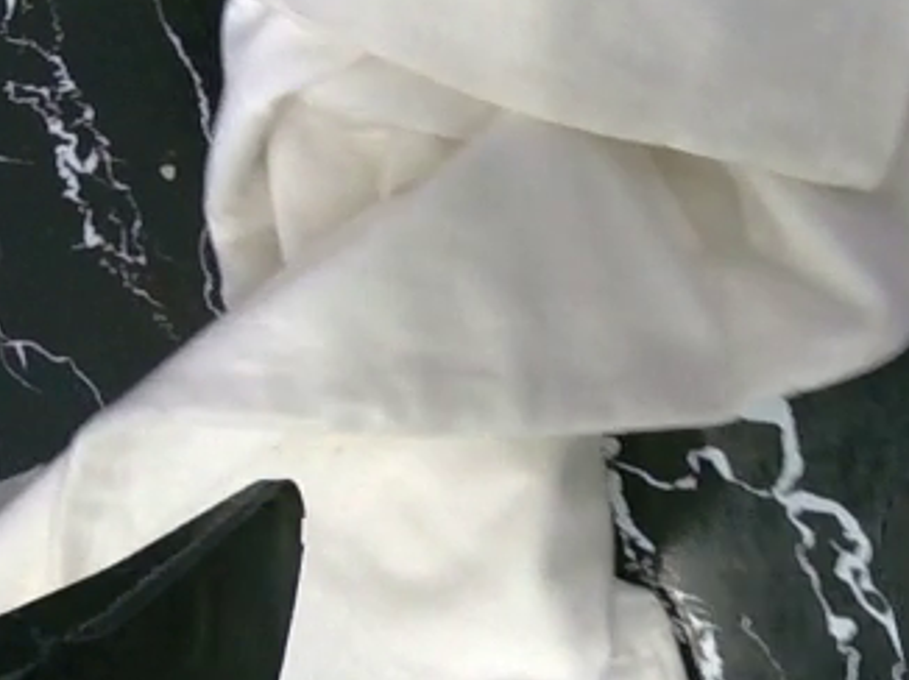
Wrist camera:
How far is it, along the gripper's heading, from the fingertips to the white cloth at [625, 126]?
The white cloth is 101 mm ahead.
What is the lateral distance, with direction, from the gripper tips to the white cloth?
It comes to 7 mm right.
